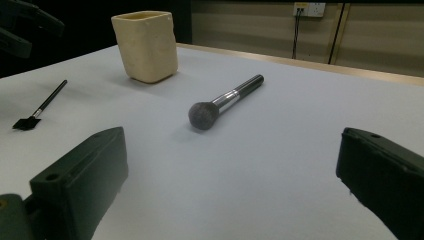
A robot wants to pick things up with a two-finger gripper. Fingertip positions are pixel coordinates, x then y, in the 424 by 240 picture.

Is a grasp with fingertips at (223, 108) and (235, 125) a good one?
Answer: No

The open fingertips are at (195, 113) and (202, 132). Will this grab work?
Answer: Yes

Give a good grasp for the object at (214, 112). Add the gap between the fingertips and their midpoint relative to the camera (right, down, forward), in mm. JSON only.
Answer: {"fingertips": [[172, 125], [236, 114]], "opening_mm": 81, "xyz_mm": [-8, 1, 272]}

